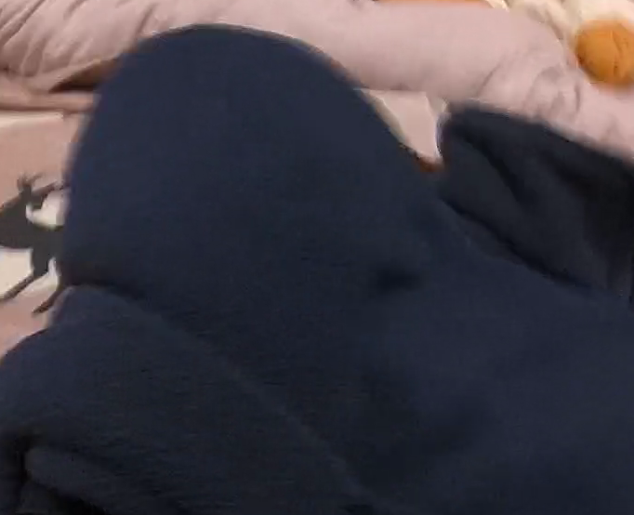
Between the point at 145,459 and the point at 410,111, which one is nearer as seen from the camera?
the point at 145,459

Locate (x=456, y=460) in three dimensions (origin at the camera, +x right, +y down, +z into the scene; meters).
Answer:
(0.032, 0.042, 0.117)

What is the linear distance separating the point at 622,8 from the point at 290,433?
702mm

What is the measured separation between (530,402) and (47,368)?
0.108m

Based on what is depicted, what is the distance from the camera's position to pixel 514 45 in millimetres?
387

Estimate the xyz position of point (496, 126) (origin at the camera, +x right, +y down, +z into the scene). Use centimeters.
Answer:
(7.9, -5.9, 23.9)

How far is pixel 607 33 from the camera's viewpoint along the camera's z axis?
0.544 m

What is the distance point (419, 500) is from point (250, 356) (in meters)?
0.046

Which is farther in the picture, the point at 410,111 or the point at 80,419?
the point at 410,111

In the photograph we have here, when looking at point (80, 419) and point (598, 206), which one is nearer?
point (80, 419)

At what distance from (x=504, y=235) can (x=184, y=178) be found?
0.479 feet

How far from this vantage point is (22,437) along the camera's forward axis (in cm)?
8.5

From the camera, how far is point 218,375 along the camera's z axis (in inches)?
3.78

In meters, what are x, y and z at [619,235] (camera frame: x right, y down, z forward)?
(0.127, -0.015, 0.217)

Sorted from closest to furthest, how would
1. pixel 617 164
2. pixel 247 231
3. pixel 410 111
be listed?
pixel 247 231
pixel 617 164
pixel 410 111

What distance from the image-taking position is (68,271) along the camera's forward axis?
11.0 centimetres

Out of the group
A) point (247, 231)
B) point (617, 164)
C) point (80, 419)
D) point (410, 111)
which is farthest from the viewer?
point (410, 111)

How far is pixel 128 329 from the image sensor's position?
0.096 m

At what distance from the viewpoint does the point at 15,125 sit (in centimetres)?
31.5

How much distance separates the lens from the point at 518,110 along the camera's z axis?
36.6 cm

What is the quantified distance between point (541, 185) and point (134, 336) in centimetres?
18.5

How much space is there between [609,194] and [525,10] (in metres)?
0.378

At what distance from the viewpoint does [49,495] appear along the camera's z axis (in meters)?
0.087
